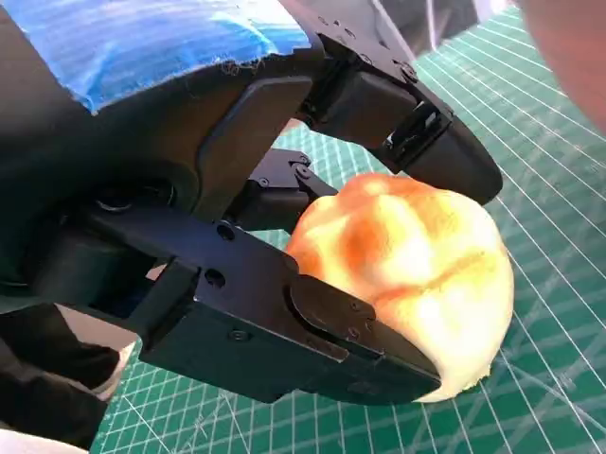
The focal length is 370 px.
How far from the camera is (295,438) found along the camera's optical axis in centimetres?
14.4

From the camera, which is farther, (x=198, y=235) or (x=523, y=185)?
(x=523, y=185)

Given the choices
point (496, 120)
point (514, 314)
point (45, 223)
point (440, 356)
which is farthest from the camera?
point (496, 120)

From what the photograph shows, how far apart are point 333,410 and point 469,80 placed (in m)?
0.251

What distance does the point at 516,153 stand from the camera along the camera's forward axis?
19.6 centimetres

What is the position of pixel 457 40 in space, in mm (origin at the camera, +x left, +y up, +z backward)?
(-144, 175, -339)

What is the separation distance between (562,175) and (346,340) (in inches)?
6.06

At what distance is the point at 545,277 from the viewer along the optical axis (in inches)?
5.51

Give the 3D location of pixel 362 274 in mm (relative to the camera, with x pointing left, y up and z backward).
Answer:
(-17, -13, -104)

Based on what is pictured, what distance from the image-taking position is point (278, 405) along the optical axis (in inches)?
6.26

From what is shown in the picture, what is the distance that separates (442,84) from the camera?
0.294 m

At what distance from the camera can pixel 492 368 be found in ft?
0.415

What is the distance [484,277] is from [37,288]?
10.6cm

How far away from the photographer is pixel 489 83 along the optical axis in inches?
10.20

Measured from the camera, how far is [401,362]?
83 millimetres

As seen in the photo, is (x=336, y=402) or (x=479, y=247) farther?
(x=336, y=402)

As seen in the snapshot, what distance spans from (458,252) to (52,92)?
10.1 centimetres

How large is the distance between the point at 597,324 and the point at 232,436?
145 millimetres

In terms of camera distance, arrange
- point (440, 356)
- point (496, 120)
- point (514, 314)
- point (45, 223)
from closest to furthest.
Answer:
1. point (45, 223)
2. point (440, 356)
3. point (514, 314)
4. point (496, 120)

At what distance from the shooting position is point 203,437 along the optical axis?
0.167 meters

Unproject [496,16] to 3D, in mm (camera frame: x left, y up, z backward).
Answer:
(-174, 190, -328)

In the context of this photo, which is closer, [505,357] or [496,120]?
[505,357]

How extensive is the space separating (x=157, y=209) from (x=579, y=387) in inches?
5.05
